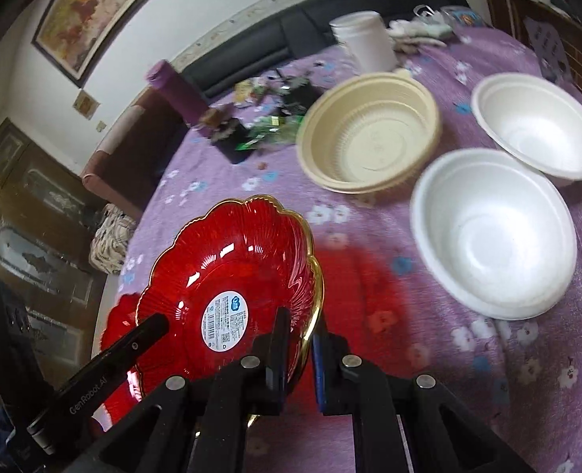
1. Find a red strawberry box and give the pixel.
Not in frame.
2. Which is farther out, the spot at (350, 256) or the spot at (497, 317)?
spot at (350, 256)
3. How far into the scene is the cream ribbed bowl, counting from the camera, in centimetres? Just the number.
24.6
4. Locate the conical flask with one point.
Not in this picture.
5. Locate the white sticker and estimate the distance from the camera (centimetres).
(225, 322), 15.0 centimetres
